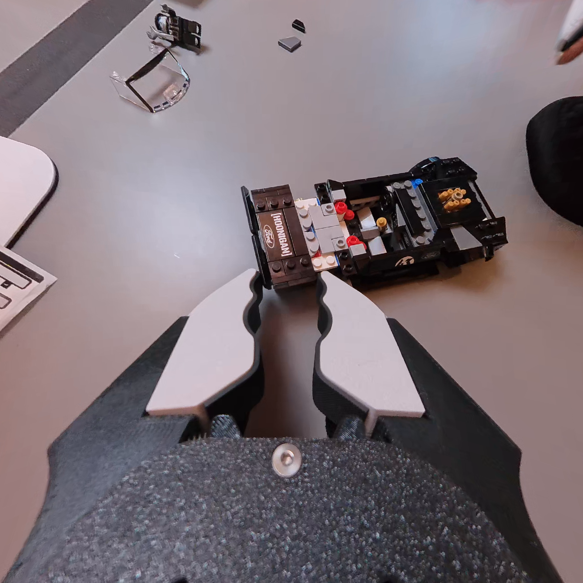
Input: Need the closer of the small black assembly at (x=176, y=28) and the black lego car at (x=407, y=252) to the camera.
Output: black lego car
Input: Need the closer of the grey tile at (x=289, y=43) and the spot at (x=558, y=345) to the camera.
Output: spot at (x=558, y=345)
Input: Need the closer of the spot at (x=246, y=153) and the spot at (x=25, y=380) to the camera.
Output: spot at (x=25, y=380)
Input: Need the closer of the spot at (x=178, y=284) and the spot at (x=274, y=144) to the camera.
Output: spot at (x=178, y=284)
Input: Need the closer of the spot at (x=38, y=404) and the spot at (x=523, y=161) to the camera.
Output: spot at (x=38, y=404)
